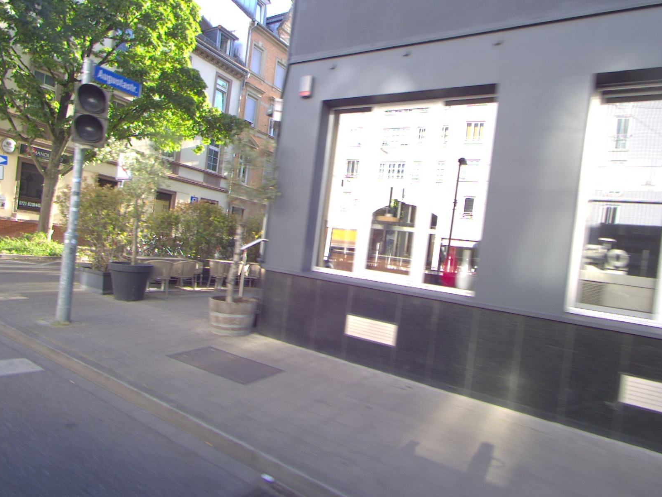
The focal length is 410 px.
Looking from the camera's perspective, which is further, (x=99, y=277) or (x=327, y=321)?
(x=99, y=277)

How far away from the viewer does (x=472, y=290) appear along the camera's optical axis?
4.97m

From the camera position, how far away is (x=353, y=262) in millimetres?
5736

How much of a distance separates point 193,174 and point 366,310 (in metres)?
22.2

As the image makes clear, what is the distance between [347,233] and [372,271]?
2.84 ft

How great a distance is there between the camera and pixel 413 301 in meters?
4.75

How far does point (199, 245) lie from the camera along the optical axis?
1154cm

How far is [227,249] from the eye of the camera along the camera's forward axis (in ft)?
42.3

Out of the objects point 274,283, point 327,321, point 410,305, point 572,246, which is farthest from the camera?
point 274,283

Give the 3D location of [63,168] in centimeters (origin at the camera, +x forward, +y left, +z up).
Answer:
(1914, 1207, 345)

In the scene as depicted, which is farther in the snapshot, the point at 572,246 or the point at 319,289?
the point at 319,289

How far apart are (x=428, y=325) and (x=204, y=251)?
30.8 feet

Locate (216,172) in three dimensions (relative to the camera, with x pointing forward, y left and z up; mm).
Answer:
(26563, 7286, 4657)

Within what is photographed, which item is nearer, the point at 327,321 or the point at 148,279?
the point at 327,321

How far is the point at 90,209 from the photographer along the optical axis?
8.28 m

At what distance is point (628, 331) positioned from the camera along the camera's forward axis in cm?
360

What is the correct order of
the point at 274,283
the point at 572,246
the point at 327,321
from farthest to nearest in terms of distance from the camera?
the point at 274,283 > the point at 327,321 > the point at 572,246

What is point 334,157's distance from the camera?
629 centimetres

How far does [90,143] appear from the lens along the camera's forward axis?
5.56m

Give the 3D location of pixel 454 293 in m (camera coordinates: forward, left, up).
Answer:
(4.82, -1.49, -0.52)

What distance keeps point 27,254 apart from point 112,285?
7.47 metres

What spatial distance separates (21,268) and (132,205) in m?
5.55

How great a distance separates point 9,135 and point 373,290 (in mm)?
14980
